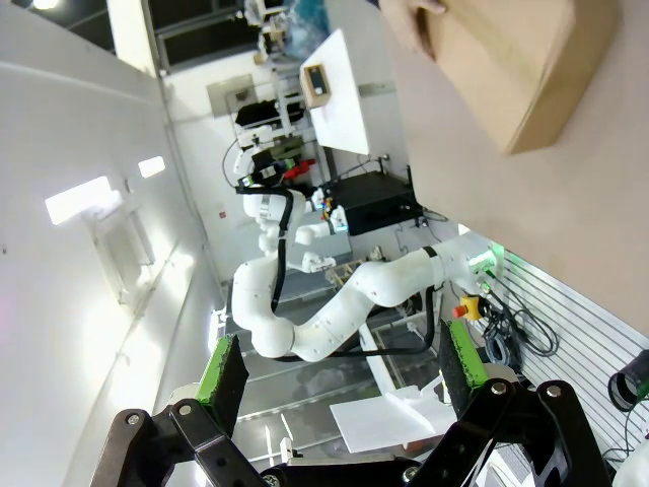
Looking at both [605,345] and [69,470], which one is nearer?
[605,345]

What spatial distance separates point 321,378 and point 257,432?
92.6 centimetres

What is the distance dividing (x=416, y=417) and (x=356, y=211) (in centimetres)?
180.5

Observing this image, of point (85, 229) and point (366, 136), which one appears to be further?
point (85, 229)

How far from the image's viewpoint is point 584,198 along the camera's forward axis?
44.9 centimetres

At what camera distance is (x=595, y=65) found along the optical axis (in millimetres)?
333

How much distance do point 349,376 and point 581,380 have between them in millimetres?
3325

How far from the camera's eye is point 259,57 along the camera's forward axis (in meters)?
5.791

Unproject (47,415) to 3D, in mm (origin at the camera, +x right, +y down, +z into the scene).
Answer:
(-1399, 818, 1362)

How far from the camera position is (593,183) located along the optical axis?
16.64 inches

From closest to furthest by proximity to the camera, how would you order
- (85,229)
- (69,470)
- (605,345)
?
(605,345), (69,470), (85,229)

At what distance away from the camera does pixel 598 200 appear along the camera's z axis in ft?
1.382

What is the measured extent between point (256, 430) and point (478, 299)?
307.0cm

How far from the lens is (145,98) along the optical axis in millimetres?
4697

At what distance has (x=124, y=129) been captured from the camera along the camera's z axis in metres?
3.620

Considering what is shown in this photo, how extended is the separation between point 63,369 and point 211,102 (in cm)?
555.5

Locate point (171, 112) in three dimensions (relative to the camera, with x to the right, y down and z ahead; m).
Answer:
(-2.739, -2.532, 5.943)

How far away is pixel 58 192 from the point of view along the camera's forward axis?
6.751ft

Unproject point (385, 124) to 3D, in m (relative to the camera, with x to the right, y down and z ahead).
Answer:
(0.575, -1.207, 3.299)

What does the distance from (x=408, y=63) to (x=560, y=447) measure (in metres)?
0.959

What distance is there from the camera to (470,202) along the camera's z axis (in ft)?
2.613

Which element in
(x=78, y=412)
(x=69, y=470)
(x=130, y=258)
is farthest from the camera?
(x=130, y=258)
